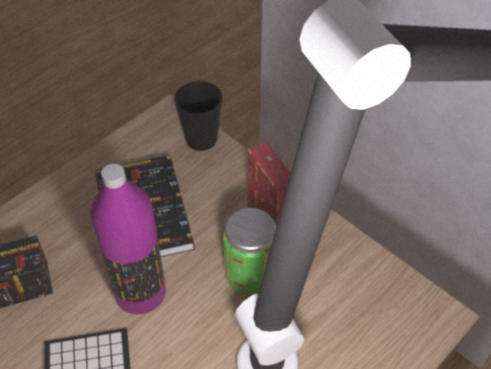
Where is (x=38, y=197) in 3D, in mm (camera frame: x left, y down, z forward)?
(389, 25, 1298)

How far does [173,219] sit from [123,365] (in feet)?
0.925

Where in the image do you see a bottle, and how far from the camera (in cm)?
(128, 242), 98.4 cm

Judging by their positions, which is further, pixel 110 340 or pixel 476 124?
pixel 476 124

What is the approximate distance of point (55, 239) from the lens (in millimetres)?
1238

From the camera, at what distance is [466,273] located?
5.211 feet

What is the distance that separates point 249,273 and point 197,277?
120mm

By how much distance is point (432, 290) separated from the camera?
1.170 meters

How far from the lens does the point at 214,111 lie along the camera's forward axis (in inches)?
50.71

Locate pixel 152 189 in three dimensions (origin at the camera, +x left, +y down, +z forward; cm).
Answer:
(17.3, 0.9, 128.4)

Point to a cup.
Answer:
[202,124]

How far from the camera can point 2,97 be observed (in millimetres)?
2411

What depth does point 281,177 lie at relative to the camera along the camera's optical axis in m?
1.108

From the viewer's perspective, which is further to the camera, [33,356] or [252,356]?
[33,356]

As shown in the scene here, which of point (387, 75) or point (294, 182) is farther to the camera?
point (294, 182)

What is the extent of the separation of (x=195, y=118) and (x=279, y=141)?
1.924 feet

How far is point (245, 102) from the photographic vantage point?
2392 mm

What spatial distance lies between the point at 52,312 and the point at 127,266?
0.206m

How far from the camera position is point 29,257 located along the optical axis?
112.1cm
